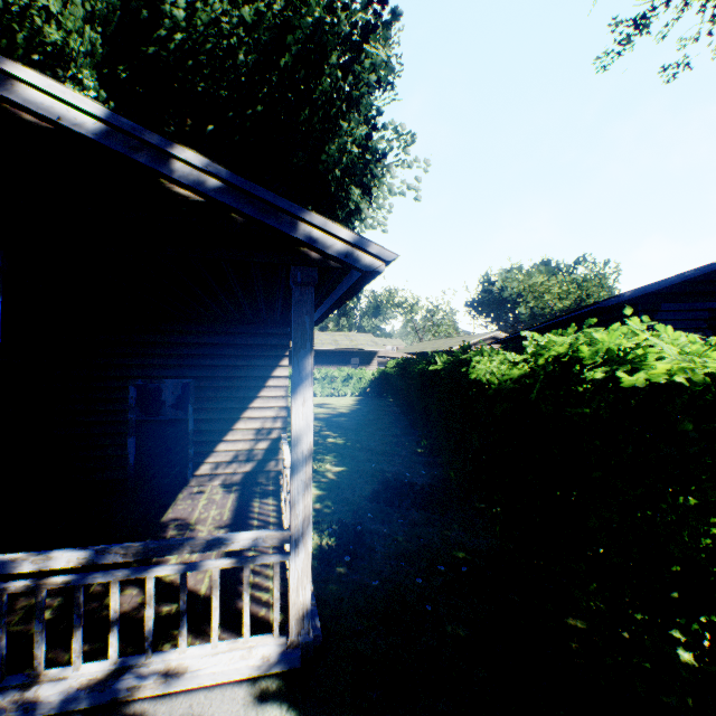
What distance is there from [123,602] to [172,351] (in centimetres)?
482

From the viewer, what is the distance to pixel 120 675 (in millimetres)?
2895

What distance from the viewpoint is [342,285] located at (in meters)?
3.77

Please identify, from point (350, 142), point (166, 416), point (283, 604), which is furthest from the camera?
point (166, 416)

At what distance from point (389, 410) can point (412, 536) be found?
15901 millimetres

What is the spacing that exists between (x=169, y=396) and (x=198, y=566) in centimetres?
1546

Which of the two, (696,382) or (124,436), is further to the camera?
(124,436)

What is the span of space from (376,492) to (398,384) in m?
12.3

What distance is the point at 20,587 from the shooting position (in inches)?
110

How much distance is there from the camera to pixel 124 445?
289 inches

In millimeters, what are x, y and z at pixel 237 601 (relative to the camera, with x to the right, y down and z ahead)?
(-1320, 2671, 3930)

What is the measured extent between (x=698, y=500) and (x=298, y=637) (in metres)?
4.04

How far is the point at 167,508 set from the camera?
641 centimetres

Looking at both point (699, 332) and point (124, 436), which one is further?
point (699, 332)

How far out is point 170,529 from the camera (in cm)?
560

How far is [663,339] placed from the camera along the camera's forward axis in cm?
244

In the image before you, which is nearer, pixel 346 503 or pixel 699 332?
pixel 346 503

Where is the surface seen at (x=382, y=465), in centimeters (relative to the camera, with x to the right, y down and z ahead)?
(65, 290, 962)

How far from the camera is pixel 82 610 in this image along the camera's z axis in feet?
9.55

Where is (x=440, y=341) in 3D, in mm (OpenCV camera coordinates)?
(11843, -2336, 51562)

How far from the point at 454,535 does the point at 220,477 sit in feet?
16.3

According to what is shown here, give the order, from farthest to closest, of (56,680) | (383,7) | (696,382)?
(383,7) → (56,680) → (696,382)

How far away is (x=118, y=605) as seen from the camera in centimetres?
296
